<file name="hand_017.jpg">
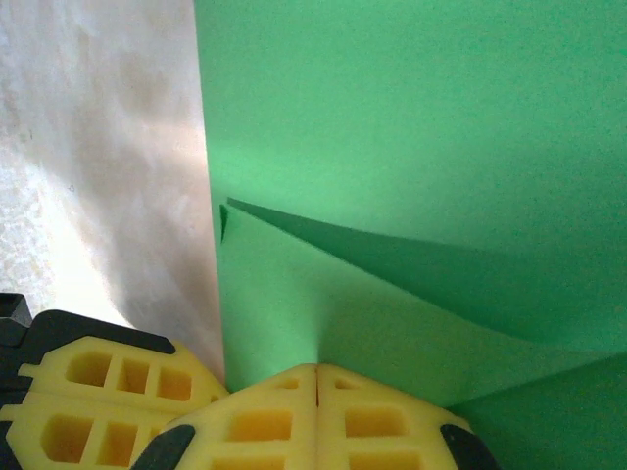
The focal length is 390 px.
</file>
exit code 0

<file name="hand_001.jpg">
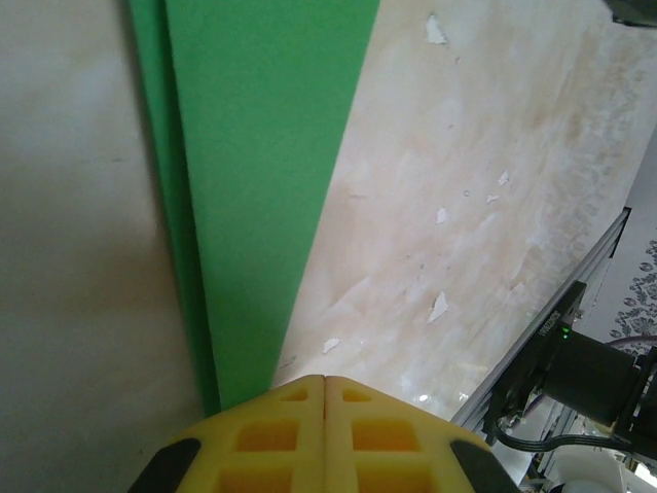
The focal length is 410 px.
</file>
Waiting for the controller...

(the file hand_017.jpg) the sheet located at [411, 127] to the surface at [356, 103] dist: 1.3 cm.
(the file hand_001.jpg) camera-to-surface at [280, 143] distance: 7.0 cm.
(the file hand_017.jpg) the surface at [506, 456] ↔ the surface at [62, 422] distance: 9.9 cm.
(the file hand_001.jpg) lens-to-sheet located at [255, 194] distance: 7.0 cm.
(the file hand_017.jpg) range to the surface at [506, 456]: 6.6 cm.
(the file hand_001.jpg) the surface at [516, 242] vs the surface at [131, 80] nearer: The surface at [131, 80].
